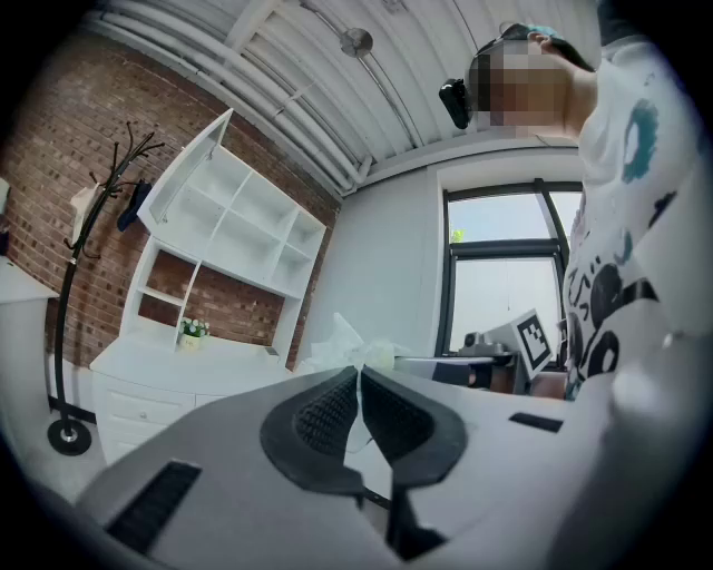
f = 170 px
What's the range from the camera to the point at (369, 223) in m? 1.58 m
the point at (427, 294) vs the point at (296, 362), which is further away the point at (296, 362)
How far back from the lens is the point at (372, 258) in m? 1.40 m
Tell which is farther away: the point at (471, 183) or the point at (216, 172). the point at (471, 183)
